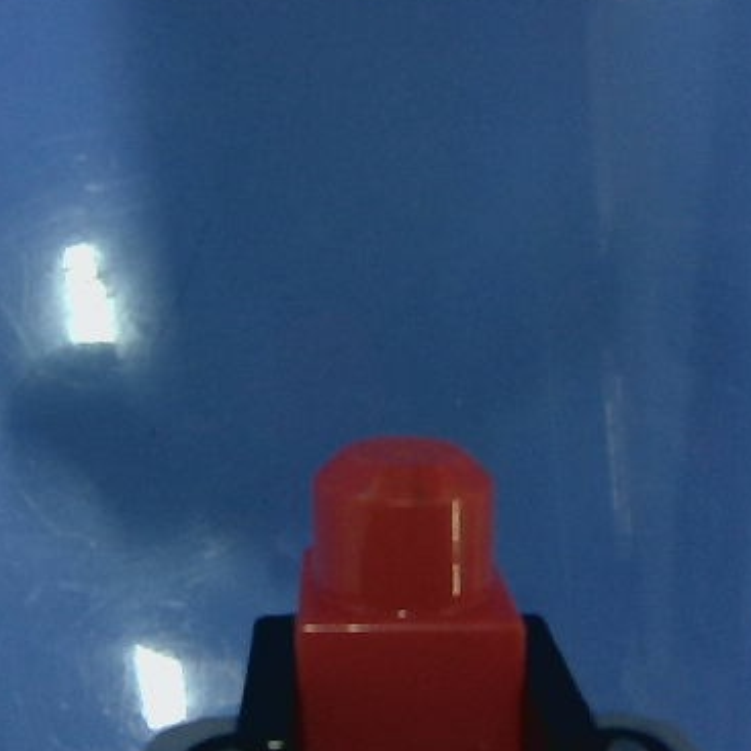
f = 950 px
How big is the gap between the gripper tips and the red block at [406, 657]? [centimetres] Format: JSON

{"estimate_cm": 3.4}

